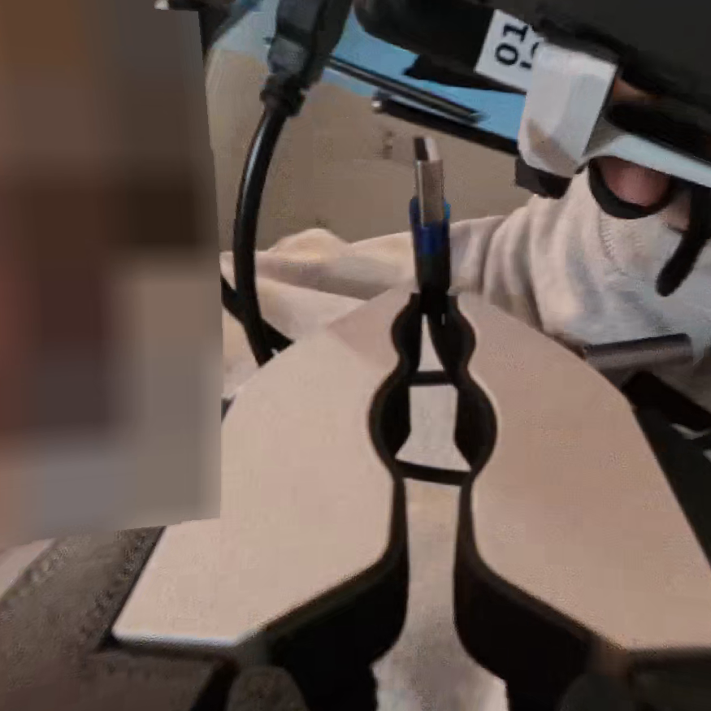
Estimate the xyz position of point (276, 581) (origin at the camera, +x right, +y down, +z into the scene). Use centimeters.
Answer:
(-0.8, 2.4, 7.3)

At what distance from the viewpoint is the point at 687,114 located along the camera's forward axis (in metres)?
0.131

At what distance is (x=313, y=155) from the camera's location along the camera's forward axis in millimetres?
4331

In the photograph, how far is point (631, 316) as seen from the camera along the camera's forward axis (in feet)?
0.994

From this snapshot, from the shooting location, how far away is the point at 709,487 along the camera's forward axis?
79 millimetres

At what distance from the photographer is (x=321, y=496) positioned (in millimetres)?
82

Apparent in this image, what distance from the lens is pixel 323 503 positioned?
0.082 m

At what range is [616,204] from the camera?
187 mm

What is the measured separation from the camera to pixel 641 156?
0.444ft

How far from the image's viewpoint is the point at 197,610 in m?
0.071
